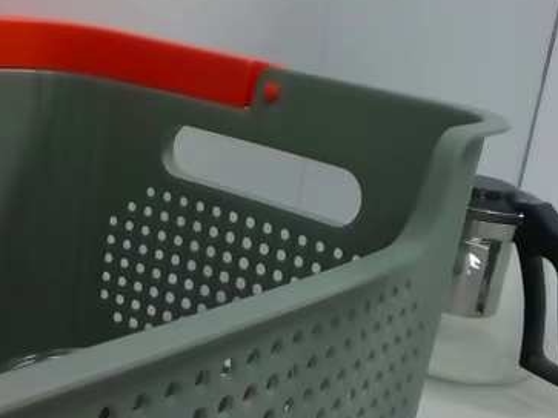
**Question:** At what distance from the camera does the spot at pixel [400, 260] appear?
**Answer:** 286 millimetres

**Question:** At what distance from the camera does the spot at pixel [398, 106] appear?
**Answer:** 391 millimetres

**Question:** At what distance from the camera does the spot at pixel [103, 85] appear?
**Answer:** 472 millimetres

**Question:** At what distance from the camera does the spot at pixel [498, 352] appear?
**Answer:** 600 millimetres

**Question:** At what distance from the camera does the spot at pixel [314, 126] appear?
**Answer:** 419 millimetres

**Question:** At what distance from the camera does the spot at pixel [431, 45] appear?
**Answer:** 786 millimetres

